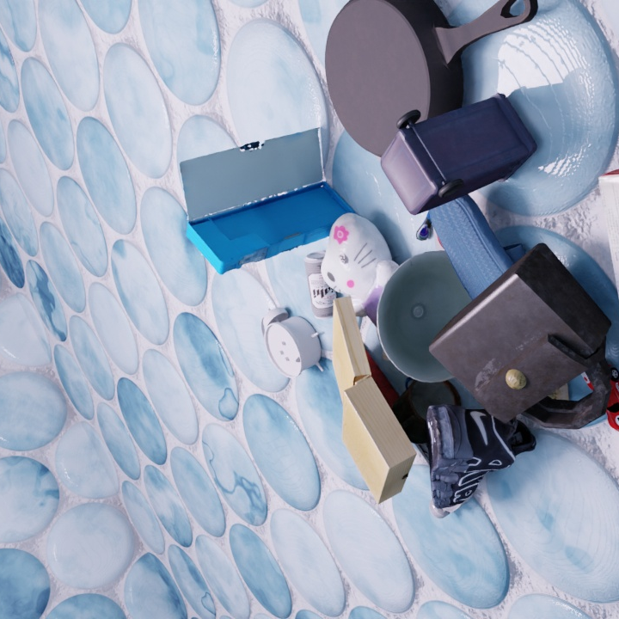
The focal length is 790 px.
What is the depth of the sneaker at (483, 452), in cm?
110.5
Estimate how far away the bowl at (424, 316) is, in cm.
105.0
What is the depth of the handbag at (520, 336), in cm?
93.3
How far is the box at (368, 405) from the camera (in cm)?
116.9
